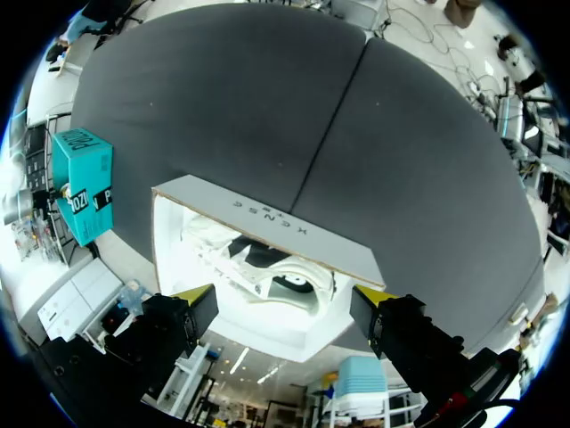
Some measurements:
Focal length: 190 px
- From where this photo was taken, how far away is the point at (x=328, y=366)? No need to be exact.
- Along the camera's viewing axis, the point at (x=328, y=366) is 182 centimeters out.
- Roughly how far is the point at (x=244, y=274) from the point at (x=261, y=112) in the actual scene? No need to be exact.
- The Euclidean distance from the point at (x=244, y=274) to the point at (x=261, y=112) measures 25 centimeters.
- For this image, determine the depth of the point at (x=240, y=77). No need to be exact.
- From where the picture was taken, the point at (x=240, y=77) is about 24 centimeters away.
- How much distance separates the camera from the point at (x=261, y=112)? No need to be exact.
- The depth of the point at (x=261, y=112) is 26 centimeters.
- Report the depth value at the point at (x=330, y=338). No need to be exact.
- The camera sees the point at (x=330, y=338) at a depth of 30 centimeters.
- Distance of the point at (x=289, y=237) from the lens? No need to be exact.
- Along the camera's viewing axis, the point at (x=289, y=237) is 25 centimeters out.
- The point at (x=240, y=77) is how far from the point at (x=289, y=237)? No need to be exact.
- The real-world distance between the point at (x=289, y=237) and the point at (x=240, y=77) is approximately 27 centimeters.
